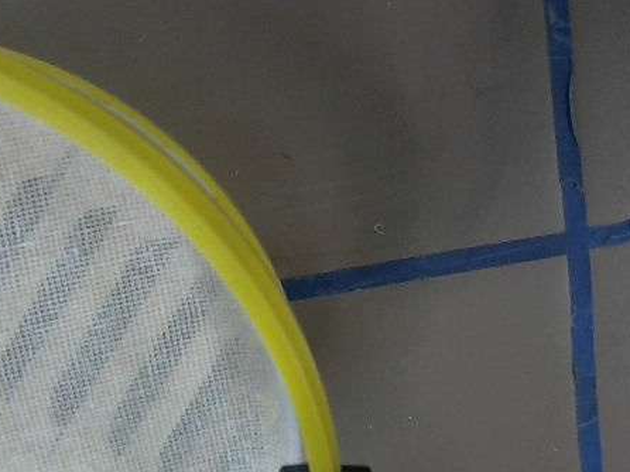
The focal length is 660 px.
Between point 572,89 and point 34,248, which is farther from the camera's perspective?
point 572,89

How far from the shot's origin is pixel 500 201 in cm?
28.4

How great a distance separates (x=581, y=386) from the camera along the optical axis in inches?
11.83

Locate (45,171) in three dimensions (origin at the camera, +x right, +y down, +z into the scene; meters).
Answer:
(-0.063, -0.015, 0.151)

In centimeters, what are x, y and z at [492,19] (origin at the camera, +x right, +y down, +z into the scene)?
(7.1, -8.7, 27.3)

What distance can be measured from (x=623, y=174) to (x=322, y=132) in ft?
0.427

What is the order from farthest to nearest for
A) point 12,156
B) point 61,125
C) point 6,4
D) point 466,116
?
point 466,116 → point 6,4 → point 12,156 → point 61,125

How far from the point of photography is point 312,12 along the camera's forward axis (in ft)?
0.866

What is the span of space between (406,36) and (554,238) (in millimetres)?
106

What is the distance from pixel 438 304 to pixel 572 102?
10.0 centimetres

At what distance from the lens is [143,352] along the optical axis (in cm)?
16.3

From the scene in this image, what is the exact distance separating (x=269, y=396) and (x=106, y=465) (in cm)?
4.8

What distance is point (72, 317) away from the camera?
160 mm

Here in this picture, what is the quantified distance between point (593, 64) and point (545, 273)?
0.290 feet

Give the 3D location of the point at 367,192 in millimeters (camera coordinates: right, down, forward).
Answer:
(22, -18, 276)

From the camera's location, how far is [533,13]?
0.275m

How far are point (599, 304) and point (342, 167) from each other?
130 mm

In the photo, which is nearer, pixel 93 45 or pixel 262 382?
pixel 262 382

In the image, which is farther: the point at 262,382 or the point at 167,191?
the point at 262,382

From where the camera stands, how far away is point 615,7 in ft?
0.916

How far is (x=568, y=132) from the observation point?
0.284 meters

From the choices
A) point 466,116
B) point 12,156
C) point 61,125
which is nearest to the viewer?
point 61,125

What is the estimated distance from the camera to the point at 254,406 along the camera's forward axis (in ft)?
0.542
